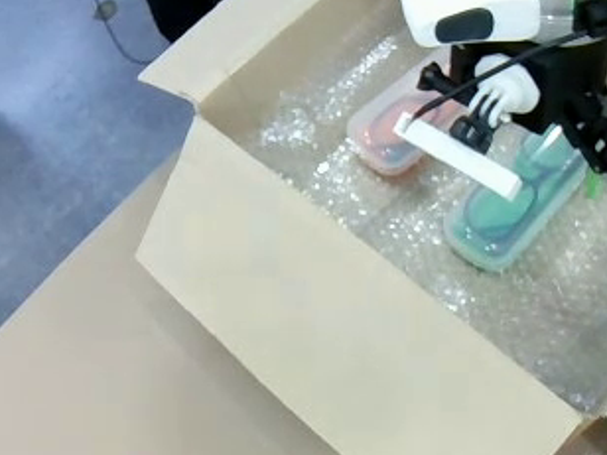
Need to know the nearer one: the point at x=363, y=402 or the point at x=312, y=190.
That would be the point at x=363, y=402.
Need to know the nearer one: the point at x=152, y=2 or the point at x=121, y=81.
Going with the point at x=152, y=2.
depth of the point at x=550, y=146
Around 0.51 m.
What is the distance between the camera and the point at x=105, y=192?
Approximately 1.76 m.
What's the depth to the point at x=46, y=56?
The depth is 2.04 m.
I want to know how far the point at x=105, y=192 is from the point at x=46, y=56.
About 0.59 m, straight-line.
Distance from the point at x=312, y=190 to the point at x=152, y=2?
Around 1.10 m.
